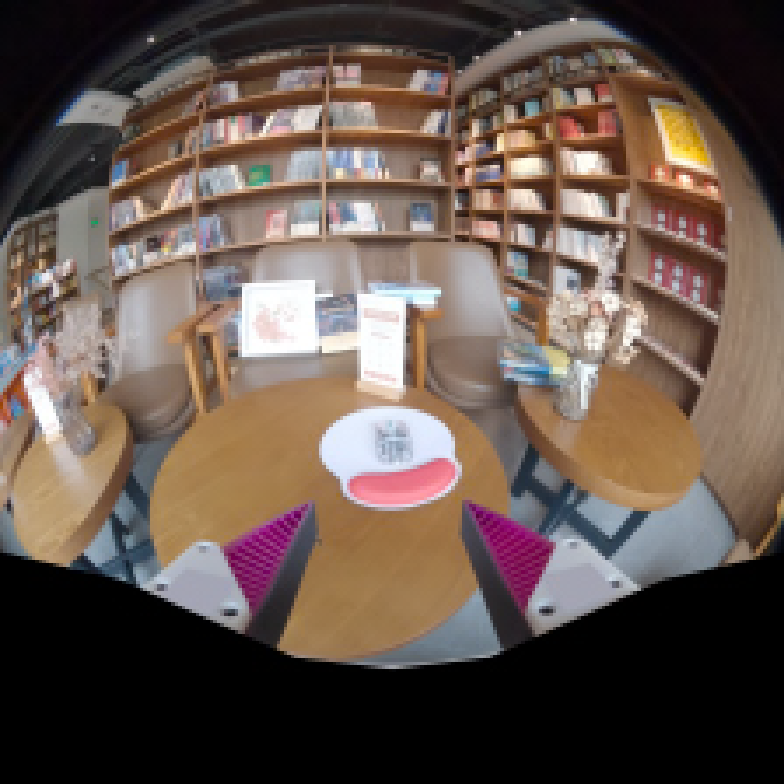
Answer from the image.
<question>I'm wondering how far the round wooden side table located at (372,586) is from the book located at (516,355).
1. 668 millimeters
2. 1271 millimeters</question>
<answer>1.</answer>
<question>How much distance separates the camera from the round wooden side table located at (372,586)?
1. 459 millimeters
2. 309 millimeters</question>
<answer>2.</answer>
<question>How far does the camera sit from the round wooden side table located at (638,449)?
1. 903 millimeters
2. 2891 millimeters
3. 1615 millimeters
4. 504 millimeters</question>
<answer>4.</answer>
